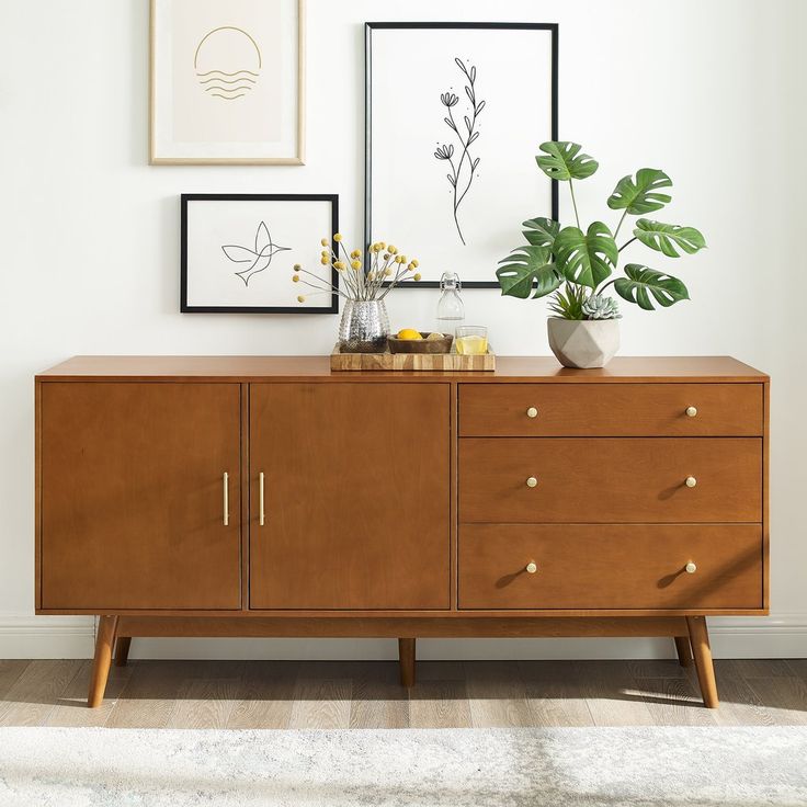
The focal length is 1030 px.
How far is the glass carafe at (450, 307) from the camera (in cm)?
273.6
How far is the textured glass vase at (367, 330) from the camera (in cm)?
258.8
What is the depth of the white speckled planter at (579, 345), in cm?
253.3
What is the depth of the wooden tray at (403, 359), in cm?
249.0
